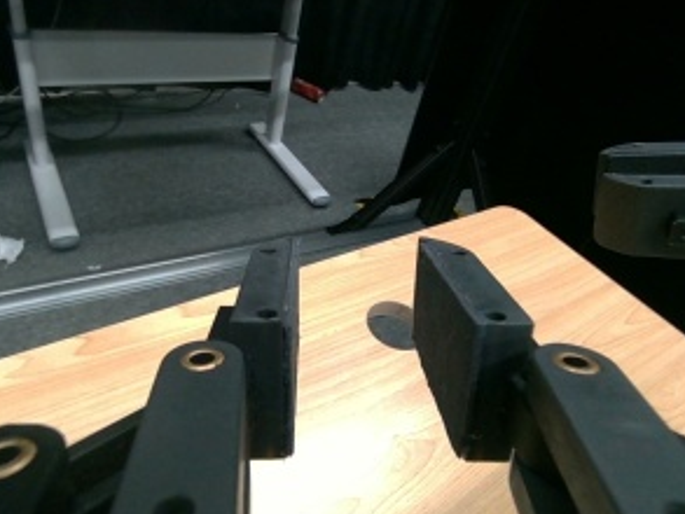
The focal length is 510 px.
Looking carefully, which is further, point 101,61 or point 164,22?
point 164,22

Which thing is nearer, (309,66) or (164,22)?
(164,22)

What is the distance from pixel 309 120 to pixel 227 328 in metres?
2.058

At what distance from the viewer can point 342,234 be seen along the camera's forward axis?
1.501 meters

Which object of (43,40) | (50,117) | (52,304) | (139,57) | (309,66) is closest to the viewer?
(52,304)

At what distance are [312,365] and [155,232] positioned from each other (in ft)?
3.587

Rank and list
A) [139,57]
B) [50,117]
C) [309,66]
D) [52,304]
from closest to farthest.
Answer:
[52,304] → [139,57] → [50,117] → [309,66]

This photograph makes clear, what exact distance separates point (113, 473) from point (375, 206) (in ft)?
4.671

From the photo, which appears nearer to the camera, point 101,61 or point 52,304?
point 52,304

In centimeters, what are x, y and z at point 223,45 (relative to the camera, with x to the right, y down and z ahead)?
(-36.2, -64.0, 150.5)

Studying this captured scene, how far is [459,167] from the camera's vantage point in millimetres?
1436

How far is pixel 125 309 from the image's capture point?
112.9 cm

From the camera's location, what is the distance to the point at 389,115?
224.9 centimetres

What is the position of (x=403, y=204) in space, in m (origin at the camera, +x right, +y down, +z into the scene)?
(0.196, -0.173, 1.685)

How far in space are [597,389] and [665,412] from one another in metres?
0.428

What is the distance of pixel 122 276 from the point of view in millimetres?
1175

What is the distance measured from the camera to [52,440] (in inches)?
2.08

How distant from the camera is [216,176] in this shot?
1.593 metres

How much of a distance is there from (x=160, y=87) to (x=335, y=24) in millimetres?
769

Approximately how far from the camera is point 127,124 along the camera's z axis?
1700 mm

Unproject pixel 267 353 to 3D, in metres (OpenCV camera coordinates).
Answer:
(-0.011, 0.014, 0.075)

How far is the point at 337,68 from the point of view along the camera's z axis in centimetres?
226.2

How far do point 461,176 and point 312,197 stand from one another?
45.1cm
